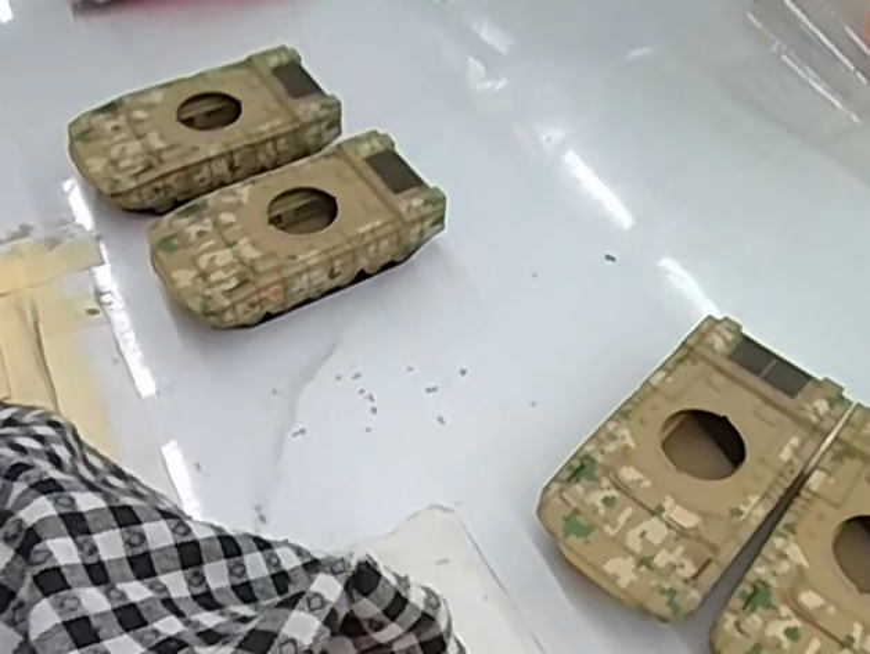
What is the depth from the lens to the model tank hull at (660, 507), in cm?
26.6
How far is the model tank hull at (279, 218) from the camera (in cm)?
32.1
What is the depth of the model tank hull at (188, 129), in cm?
35.1
